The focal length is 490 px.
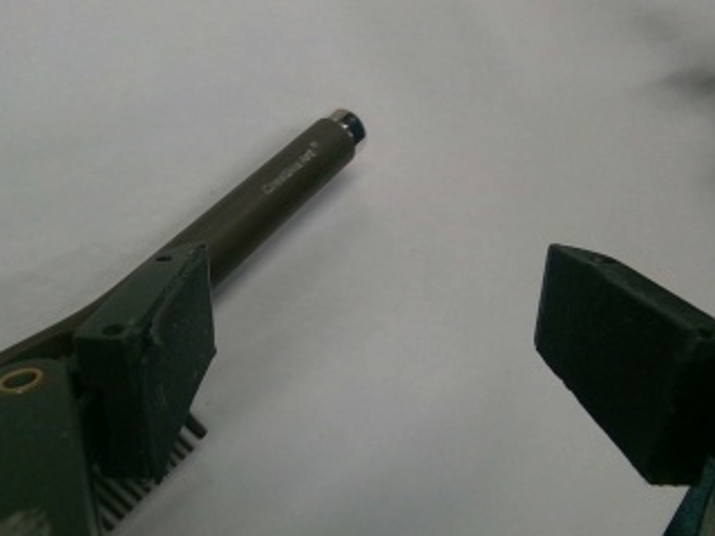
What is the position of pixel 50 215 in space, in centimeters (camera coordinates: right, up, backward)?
(-9.1, 1.6, -13.7)

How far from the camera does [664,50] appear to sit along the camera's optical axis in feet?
1.20

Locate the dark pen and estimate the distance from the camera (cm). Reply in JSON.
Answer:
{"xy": [282, 184], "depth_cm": 15.7}

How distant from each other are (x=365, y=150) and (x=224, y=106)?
0.06 m

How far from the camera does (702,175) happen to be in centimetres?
30.9

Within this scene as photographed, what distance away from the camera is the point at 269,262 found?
16.1 centimetres

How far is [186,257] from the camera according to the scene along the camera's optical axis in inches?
3.52

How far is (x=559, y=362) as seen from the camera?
9.7cm

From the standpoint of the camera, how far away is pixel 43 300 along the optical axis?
0.416 ft

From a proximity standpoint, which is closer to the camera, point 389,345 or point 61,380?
point 61,380

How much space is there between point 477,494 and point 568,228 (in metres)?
0.13

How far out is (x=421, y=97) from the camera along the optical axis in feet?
0.76

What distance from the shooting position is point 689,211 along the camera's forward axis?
11.21 inches

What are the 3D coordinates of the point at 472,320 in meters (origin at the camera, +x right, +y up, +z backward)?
(0.043, -0.020, -0.186)

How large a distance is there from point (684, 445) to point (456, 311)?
4.40 inches

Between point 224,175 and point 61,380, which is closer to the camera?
point 61,380

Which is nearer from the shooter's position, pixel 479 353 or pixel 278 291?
pixel 278 291

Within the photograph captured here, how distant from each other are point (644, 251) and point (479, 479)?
15.8 cm
